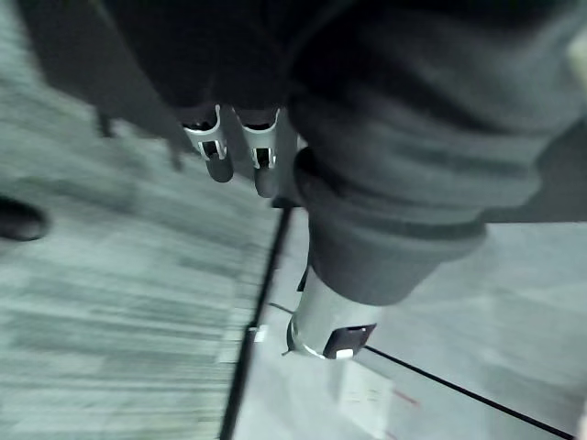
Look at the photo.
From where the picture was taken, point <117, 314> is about 0.590 meters away.
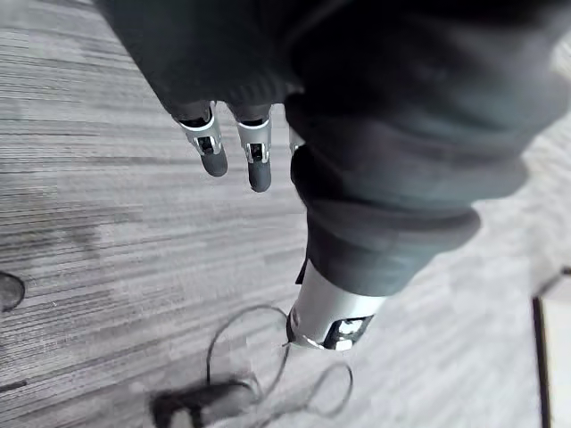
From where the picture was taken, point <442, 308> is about 1.140 meters away.
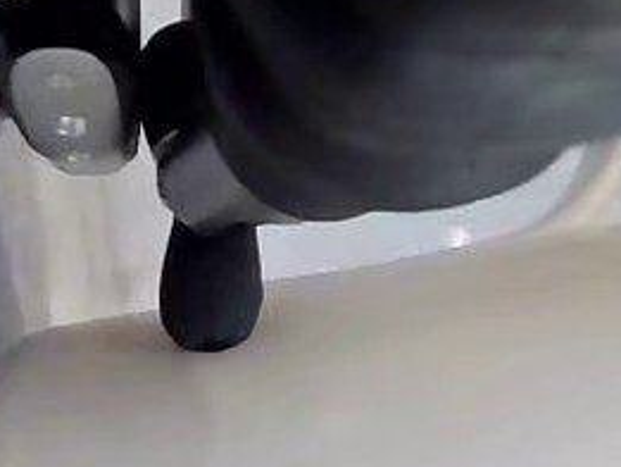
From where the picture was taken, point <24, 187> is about 0.151 meters away.
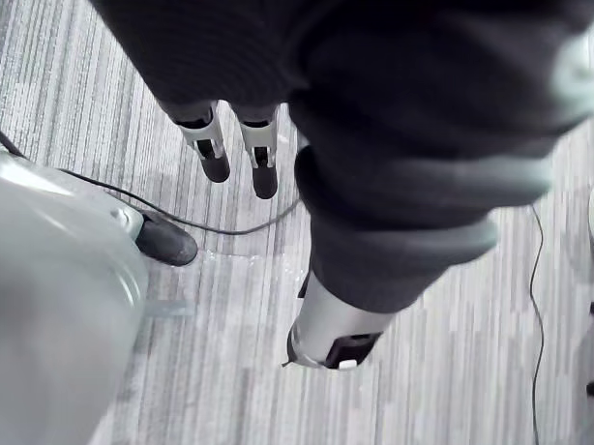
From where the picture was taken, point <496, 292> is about 1.000 meters away.
